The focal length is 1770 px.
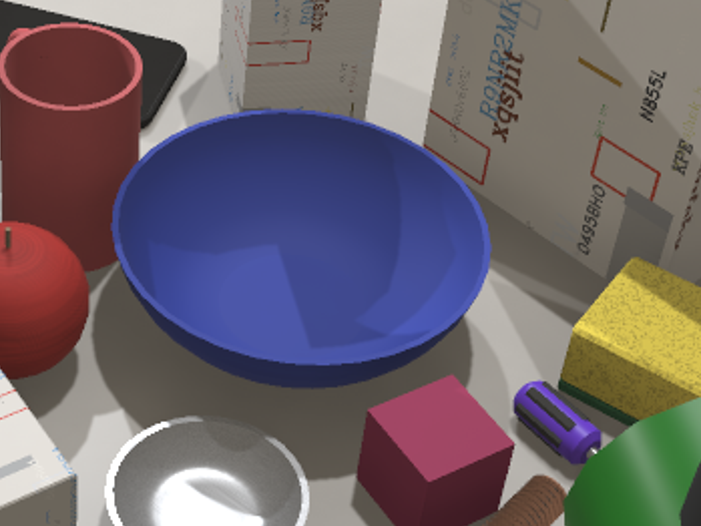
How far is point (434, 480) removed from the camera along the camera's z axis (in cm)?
72.1

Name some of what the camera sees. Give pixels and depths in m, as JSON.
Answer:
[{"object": "block", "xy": [434, 460], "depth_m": 0.727}, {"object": "box", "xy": [615, 31], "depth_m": 0.806}]

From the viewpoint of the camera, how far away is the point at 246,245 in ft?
2.84

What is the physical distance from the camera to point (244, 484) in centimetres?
75.8

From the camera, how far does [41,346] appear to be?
0.76 meters

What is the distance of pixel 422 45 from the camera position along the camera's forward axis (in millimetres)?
1013

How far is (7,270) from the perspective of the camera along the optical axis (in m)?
0.75

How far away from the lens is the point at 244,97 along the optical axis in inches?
36.03

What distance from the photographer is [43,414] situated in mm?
779
